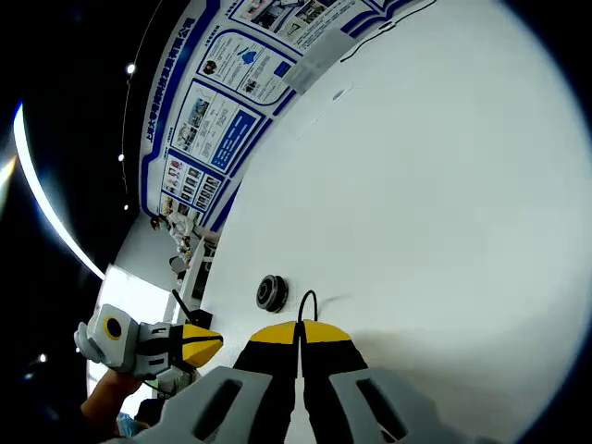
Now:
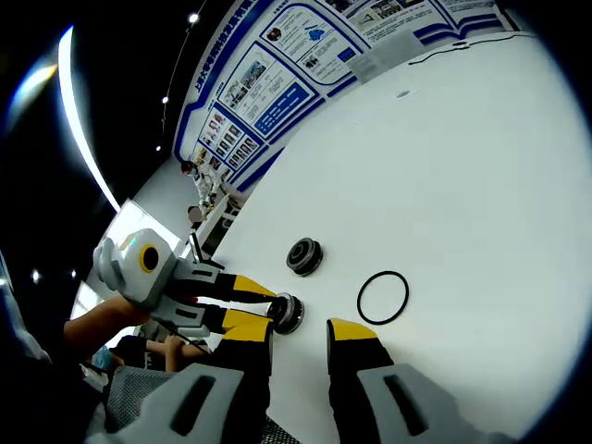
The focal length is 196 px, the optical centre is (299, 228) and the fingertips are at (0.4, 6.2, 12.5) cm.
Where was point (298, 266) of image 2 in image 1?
[267, 305]
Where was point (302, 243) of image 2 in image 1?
[266, 281]
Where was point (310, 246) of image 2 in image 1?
[272, 282]
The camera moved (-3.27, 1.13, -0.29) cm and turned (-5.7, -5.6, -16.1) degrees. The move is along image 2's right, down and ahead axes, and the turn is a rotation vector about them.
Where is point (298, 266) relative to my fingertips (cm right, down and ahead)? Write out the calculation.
In image 1: (267, 305)
Lens distortion: too large to triangulate
Estimated depth ~ 21.2 cm
Right of the camera = (x - centre x) * depth / focal length = (298 - 299) * 21.2 / 196 = -0.1 cm
Down from the camera = (y - centre y) * depth / focal length = (266 - 228) * 21.2 / 196 = 4.1 cm
Offset = (right, down, depth) - fingertips = (-0.1, 4.1, 21.2) - (0.4, 6.2, 12.5) = (-0.5, -2.1, 8.7) cm
Between the fingers? no
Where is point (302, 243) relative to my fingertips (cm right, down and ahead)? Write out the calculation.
In image 1: (266, 281)
Lens distortion: small
Corrected for the turn = (266, 281) rotated by (5.7, 5.6, 16.1) degrees = (275, 252)
Disparity in x = 275 - 302 = -27 px
Pixels from centre = 275 - 299 = -24 px
Depth = (focal length * move right - pixels from centre * move ahead) / disparity = (196 * (-3.27) - (-24) * (-0.29)) / (-27) = (-640.92 - 6.96) / (-27) = -647.88 / (-27) = 24.0 cm
Right of the camera = (x - centre x) * depth / focal length = (302 - 299) * 24.0 / 196 = 0.4 cm
Down from the camera = (y - centre y) * depth / focal length = (243 - 228) * 24.0 / 196 = 1.8 cm
Offset = (right, down, depth) - fingertips = (0.4, 1.8, 24.0) - (0.4, 6.2, 12.5) = (0.0, -4.4, 11.5) cm
Between the fingers? no
